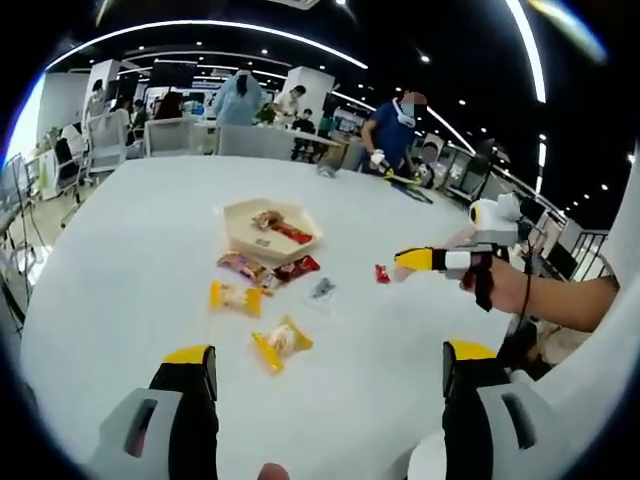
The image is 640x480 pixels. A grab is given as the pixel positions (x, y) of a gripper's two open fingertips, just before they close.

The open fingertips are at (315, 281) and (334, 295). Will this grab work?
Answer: Yes

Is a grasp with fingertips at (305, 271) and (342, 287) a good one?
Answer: No

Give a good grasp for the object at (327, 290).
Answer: [[311, 284], [336, 296]]

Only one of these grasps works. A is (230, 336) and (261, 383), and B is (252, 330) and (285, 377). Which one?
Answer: B

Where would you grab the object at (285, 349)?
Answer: [[267, 327], [298, 358]]

